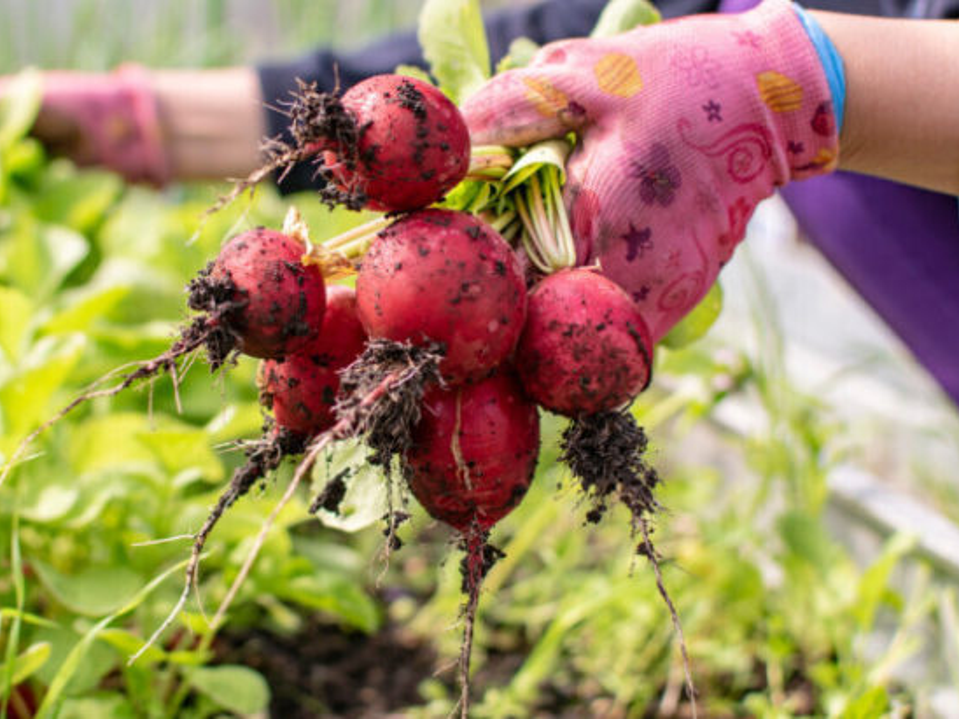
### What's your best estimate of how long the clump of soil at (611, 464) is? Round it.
3cm.

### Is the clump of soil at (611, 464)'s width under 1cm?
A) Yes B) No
B

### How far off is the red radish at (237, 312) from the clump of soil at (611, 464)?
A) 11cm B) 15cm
A

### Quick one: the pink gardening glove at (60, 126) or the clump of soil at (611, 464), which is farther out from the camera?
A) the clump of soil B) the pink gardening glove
B

